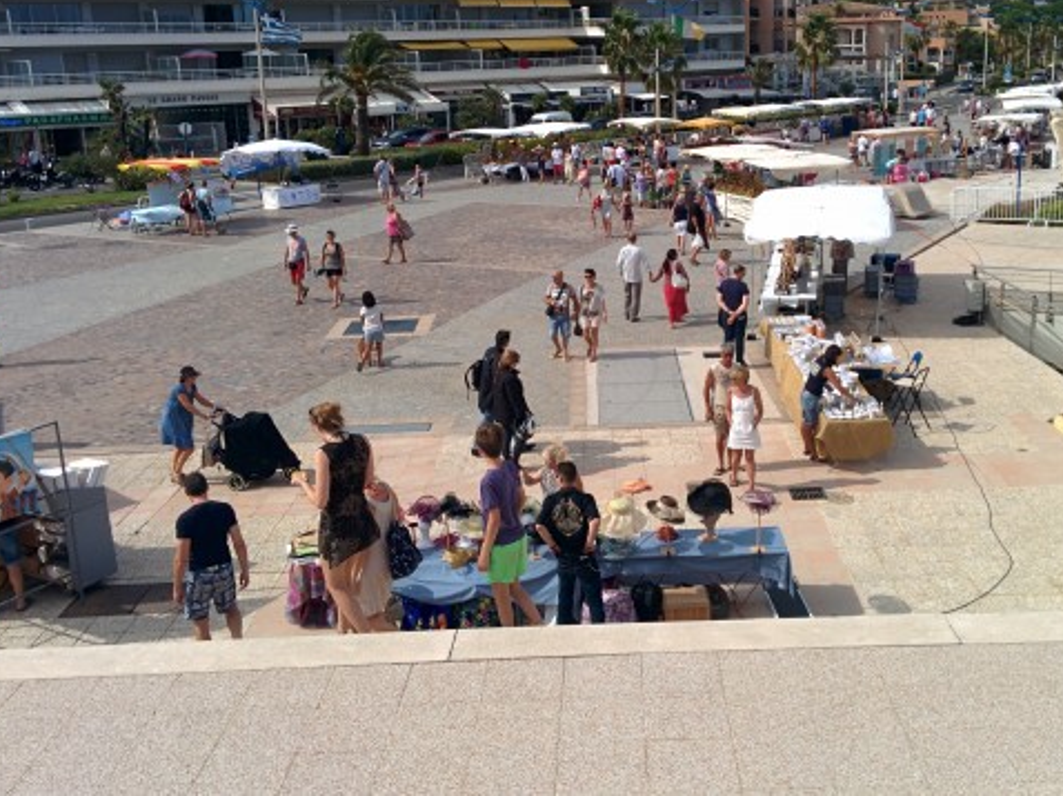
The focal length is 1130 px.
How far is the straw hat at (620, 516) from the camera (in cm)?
755.9
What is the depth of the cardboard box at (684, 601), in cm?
711.7
